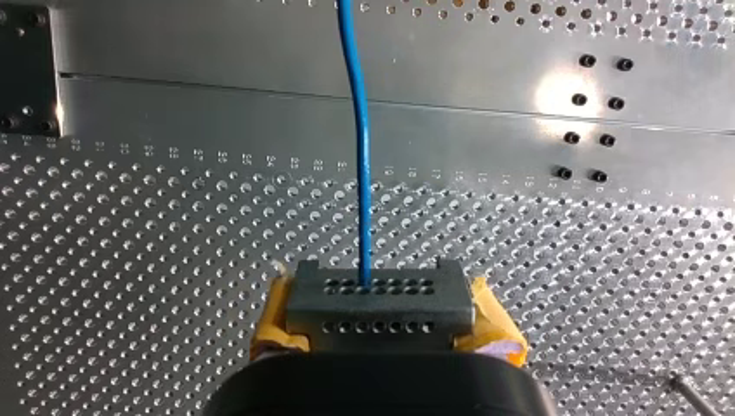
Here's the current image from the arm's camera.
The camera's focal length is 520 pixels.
> Tell me which of pixel [517, 115] and pixel [82, 368] sits nearer to the lens.
pixel [517, 115]
> Determine whether pixel [713, 122] is located at a distance greater than 86 centimeters from the camera. True or false?
false
> What's the camera's distance to pixel [16, 66]? No need to be exact.
41 centimeters
> Give the 3D distance separating pixel [517, 115] and pixel [82, 368]. No need to be exact.
46 centimeters
> Work out how far pixel [136, 396] is from the camera's viewpoint. No need to be exact.
51 centimeters
> From where this photo was taken, how far away is pixel [432, 215]? No need to be exact.
45 centimeters
> Find the distance between pixel [453, 196] and the camera. No need to be exact.
45 centimeters
> What's the spatial distance between pixel [453, 196] and pixel [16, 66]? No need to be exact.
37 centimeters
